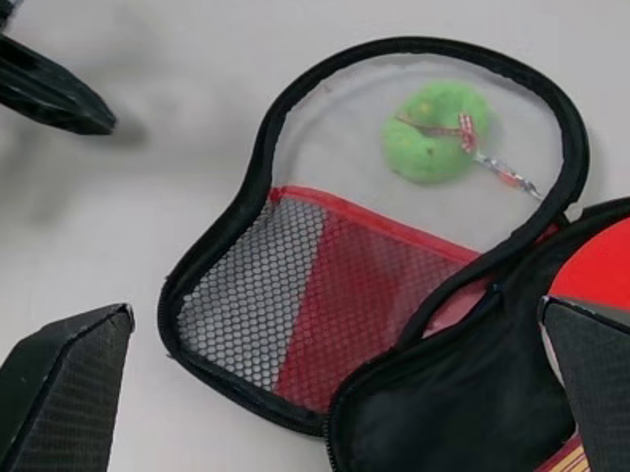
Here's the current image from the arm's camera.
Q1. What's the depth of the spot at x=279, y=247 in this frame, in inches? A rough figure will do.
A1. Around 13in.

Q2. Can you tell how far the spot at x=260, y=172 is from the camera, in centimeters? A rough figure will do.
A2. Around 34cm.

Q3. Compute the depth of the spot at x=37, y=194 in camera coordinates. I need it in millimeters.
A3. Around 353mm.

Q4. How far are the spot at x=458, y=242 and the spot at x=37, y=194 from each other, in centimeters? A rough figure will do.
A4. Around 24cm.

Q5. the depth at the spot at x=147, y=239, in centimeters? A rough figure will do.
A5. Around 33cm.

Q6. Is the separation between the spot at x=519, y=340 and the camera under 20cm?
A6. No.

